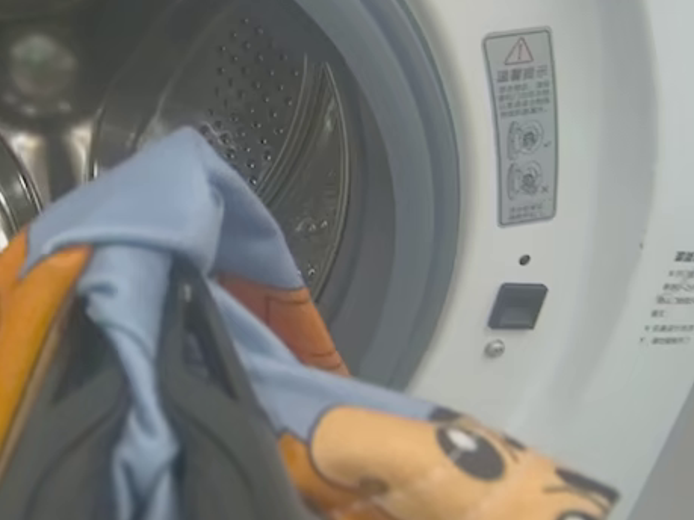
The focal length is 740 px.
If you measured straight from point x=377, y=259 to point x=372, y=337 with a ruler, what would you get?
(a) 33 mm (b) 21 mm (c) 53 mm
a
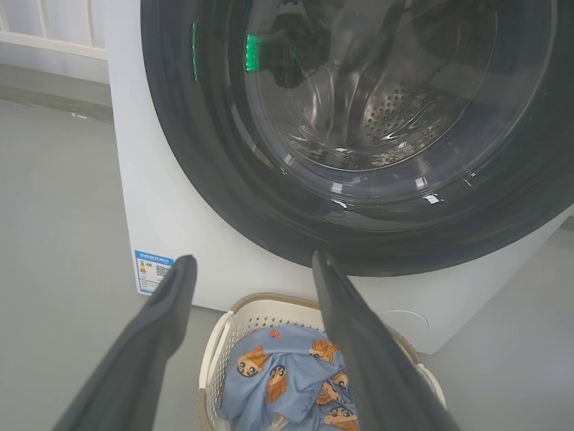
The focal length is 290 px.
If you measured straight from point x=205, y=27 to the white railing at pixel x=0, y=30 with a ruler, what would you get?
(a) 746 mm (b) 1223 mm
b
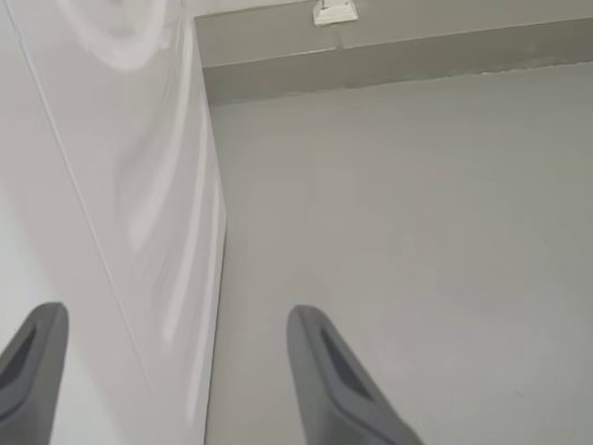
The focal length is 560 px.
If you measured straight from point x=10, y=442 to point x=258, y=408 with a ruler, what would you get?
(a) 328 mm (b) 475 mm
b
